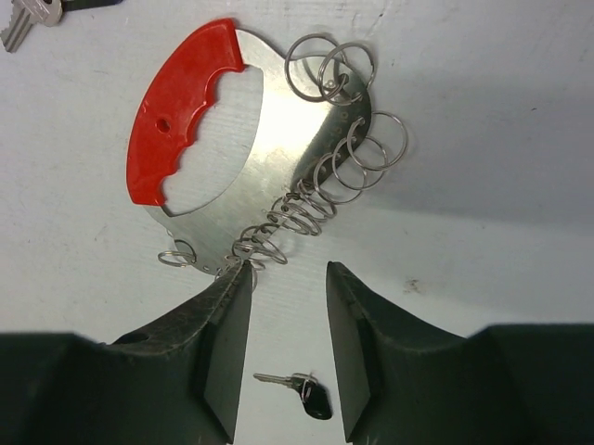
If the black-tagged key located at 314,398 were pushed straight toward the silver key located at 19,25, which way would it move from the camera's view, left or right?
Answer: Left
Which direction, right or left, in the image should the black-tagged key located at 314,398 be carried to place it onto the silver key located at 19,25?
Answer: Left
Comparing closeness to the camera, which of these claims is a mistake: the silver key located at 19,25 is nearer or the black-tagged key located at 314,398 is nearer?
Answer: The black-tagged key is nearer
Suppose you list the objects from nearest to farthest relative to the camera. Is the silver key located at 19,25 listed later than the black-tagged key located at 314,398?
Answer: No
